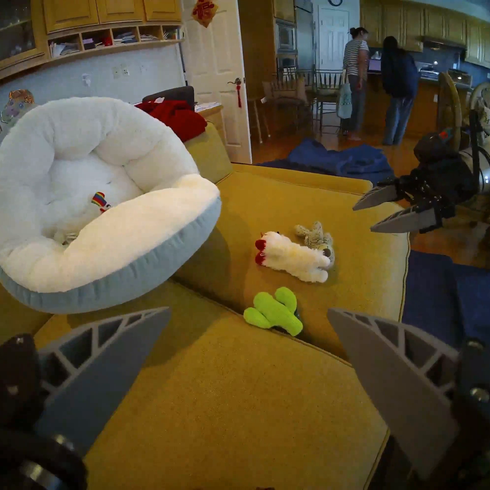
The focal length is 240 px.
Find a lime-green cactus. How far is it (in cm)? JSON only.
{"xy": [271, 312], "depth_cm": 44.5}
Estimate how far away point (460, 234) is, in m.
1.559
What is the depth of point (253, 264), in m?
0.546
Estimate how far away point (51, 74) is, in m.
1.384
